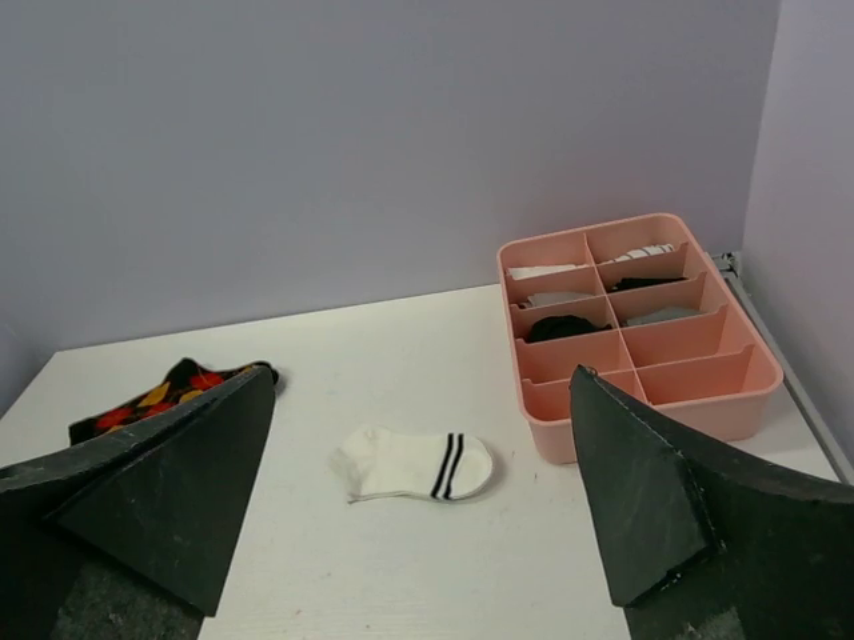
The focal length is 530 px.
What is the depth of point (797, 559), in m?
0.06
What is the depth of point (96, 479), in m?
0.07
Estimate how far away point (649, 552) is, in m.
0.09
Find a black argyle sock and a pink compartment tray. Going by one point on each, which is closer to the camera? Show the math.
Black argyle sock: pixel (167, 391), depth ≈ 75.4 cm
Pink compartment tray: pixel (727, 398), depth ≈ 47.7 cm
Depths: 47.7 < 75.4
Closer to the camera: pink compartment tray
